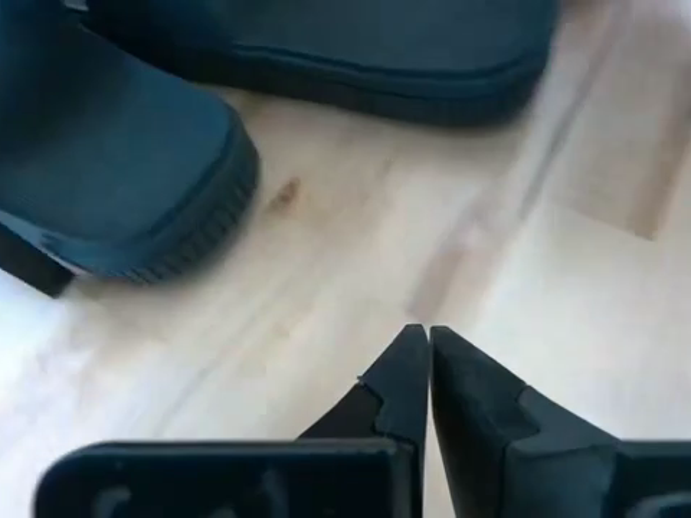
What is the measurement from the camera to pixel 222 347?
0.625 feet

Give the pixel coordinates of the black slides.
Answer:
(94,158)

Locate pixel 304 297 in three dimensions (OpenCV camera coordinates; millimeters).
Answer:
(-17, 16, 198)

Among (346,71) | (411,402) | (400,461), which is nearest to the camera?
(400,461)

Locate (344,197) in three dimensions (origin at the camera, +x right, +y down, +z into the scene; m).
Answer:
(0.000, -0.028, 0.218)

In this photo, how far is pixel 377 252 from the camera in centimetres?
20.5

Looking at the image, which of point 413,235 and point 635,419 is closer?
point 635,419

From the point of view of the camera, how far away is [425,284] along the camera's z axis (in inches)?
7.70

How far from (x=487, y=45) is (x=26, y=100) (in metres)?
0.183

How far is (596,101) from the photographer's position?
218 millimetres

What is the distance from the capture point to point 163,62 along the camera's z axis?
0.232 m

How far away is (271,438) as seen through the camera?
6.72 inches

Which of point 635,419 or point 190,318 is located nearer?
point 635,419

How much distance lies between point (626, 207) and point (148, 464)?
21.3 cm

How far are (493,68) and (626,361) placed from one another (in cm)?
12.7

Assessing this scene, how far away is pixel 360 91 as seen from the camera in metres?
0.204

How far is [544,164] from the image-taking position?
210mm

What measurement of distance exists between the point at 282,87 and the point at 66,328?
14.0 cm
